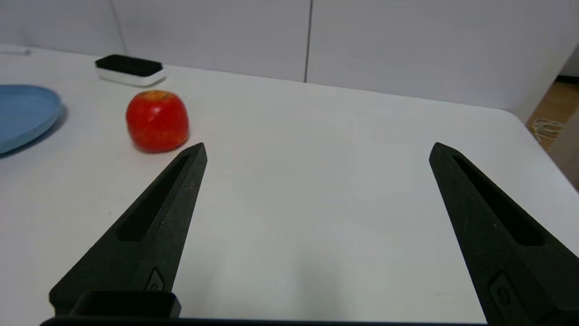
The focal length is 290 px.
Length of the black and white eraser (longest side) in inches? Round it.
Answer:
5 inches.
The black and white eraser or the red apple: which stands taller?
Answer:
The red apple.
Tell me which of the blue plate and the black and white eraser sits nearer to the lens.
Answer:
The blue plate.
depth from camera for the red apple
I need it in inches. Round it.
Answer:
14 inches.
